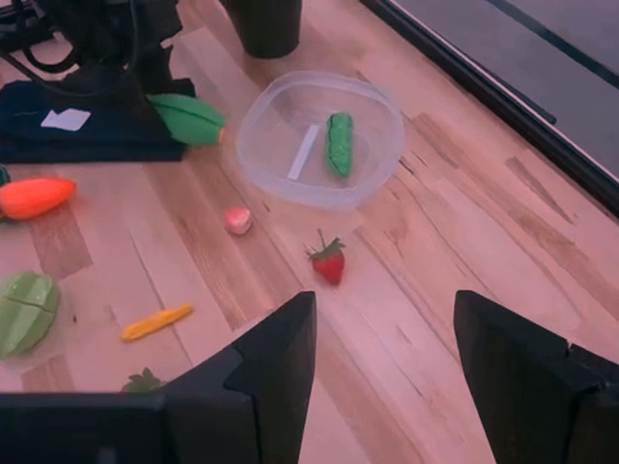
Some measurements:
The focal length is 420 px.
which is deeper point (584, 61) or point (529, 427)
Point (584, 61) is deeper.
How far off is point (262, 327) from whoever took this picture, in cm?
Close to 8.4 cm.
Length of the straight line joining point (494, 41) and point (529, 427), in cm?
Close to 233.0 cm.
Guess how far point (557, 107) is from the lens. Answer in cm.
174.1 cm.
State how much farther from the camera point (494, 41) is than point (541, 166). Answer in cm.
My estimate is 152.4 cm.
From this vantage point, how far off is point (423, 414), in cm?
34.8 cm, roughly.
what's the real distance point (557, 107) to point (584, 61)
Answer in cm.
Roughly 36.2 cm in a straight line.
